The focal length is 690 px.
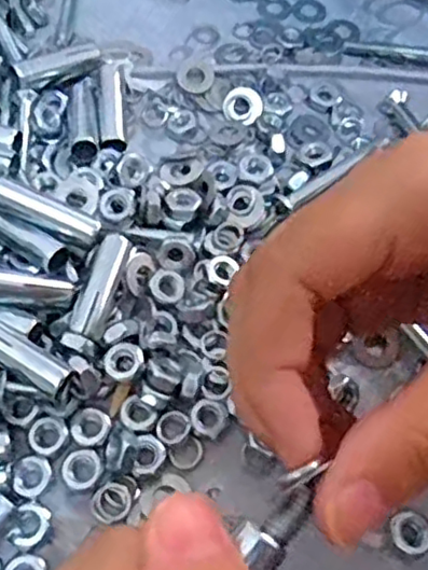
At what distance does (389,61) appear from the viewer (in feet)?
1.032

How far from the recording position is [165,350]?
0.789 feet

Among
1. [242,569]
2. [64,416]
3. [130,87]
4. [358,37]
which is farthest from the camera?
[358,37]

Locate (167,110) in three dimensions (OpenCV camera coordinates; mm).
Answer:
(-20, -76, 295)

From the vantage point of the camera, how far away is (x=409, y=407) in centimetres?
14.1

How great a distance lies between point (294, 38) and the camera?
320 millimetres

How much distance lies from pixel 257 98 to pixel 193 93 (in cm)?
2.8

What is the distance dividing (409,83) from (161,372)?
17.8 centimetres

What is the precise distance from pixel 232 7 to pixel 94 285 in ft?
0.571

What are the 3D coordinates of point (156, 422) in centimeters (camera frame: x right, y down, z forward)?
(-1.9, 4.6, 23.2)

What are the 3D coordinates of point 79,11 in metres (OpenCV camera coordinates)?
(-0.064, -0.130, 0.322)

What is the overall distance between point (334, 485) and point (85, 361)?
0.368 ft

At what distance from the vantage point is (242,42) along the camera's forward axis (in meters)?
0.322

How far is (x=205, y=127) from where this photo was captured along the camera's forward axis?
297 mm

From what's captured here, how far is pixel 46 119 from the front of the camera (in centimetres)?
27.9

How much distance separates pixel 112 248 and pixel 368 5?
191 millimetres

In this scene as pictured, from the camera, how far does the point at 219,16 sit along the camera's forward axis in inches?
12.92

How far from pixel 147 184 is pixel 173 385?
8.2 centimetres

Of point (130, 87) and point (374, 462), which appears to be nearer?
point (374, 462)

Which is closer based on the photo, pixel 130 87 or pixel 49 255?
pixel 49 255

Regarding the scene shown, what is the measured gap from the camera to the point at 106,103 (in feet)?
0.913

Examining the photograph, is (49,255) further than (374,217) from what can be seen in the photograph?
Yes

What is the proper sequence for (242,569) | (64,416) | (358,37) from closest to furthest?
1. (242,569)
2. (64,416)
3. (358,37)
